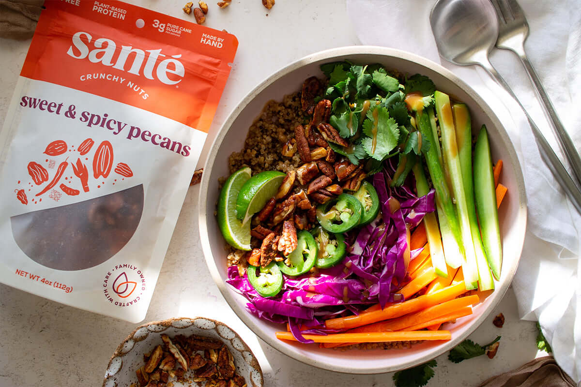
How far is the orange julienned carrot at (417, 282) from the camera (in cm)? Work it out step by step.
Endpoints: (403, 296), (434, 270)
Actual size ≈ 2.6 cm
Apparent size = √((434 − 403)² + (296 − 270)²) = 40 px
Focal length ≈ 750 px
Distance from the camera = focal length × actual size / apparent size = 750 × 2.6 / 40 = 48.8 cm
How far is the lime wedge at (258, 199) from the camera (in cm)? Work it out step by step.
Endpoints: (282, 172), (237, 218)
Actual size ≈ 4.2 cm
Apparent size = √((282 − 237)² + (218 − 172)²) = 64 px
Distance from the camera = focal length × actual size / apparent size = 750 × 4.2 / 64 = 49.2 cm
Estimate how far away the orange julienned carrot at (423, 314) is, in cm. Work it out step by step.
Endpoints: (348, 332), (475, 295)
Actual size ≈ 8.6 cm
Apparent size = √((475 − 348)² + (332 − 295)²) = 132 px
Distance from the camera = focal length × actual size / apparent size = 750 × 8.6 / 132 = 48.9 cm
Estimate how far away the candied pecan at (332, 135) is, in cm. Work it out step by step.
Endpoints: (321, 122), (345, 147)
Actual size ≈ 2.3 cm
Apparent size = √((345 − 321)² + (147 − 122)²) = 35 px
Distance from the camera = focal length × actual size / apparent size = 750 × 2.3 / 35 = 49.3 cm
